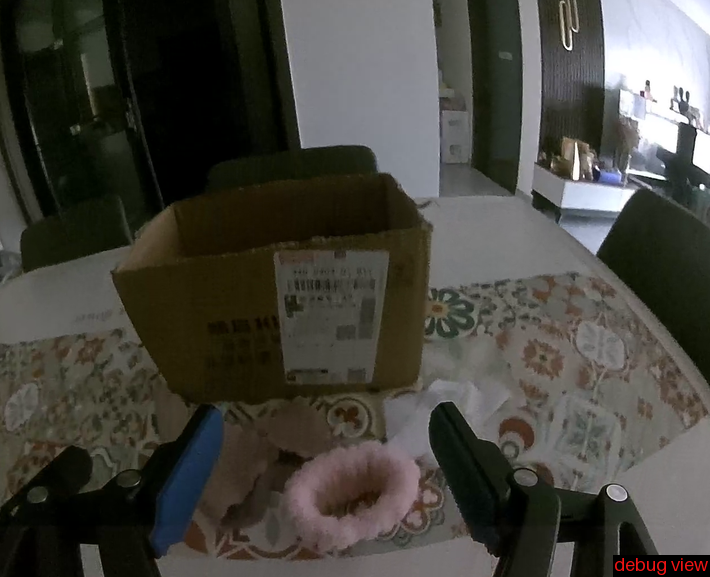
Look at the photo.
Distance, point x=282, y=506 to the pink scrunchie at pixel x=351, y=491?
5.8 cm

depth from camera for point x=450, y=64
306.5 cm

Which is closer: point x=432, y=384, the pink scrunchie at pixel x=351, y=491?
the pink scrunchie at pixel x=351, y=491

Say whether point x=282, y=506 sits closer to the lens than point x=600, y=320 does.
yes

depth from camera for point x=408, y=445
23.7 cm

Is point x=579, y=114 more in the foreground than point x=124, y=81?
no

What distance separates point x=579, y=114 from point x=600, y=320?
263.6 cm

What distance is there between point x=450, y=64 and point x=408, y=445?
392.9 cm

